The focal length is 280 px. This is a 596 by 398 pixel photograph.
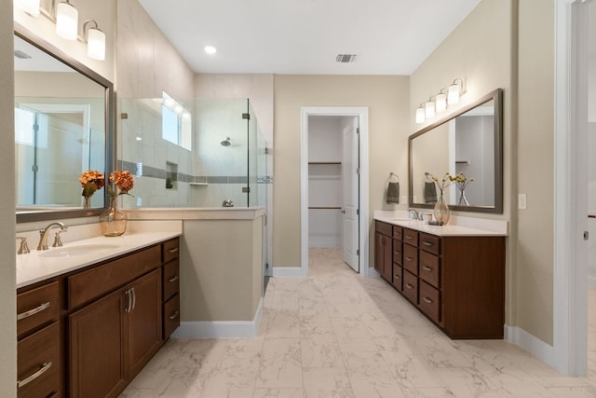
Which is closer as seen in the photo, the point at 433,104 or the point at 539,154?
the point at 539,154

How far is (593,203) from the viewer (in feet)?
11.4

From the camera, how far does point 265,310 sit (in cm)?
279

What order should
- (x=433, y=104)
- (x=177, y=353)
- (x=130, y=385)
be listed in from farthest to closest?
(x=433, y=104)
(x=177, y=353)
(x=130, y=385)

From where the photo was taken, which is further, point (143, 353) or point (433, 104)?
point (433, 104)

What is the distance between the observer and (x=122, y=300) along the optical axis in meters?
1.49

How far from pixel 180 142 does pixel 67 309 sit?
2365 mm

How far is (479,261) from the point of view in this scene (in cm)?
223

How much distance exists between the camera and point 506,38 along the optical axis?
7.25 ft

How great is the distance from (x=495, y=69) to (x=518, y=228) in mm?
1324

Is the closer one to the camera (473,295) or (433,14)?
(473,295)

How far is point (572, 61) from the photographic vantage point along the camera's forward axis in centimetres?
176

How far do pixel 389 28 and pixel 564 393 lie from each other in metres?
3.23

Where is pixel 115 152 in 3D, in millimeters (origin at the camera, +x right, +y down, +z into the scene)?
(-1465, -373, 2240)

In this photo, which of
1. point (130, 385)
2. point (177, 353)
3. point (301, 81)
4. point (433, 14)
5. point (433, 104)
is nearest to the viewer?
point (130, 385)

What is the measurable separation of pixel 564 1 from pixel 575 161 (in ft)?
3.34

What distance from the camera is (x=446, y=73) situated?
311 centimetres

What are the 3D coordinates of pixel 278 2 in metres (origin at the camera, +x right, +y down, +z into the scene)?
(-0.17, -1.79, 2.54)

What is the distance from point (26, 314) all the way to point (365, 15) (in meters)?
3.21

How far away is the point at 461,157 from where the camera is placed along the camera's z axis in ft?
9.18

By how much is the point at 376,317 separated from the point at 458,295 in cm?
77

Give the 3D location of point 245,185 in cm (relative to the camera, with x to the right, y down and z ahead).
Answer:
(-52, -13, 274)

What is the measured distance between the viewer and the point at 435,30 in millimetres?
2969
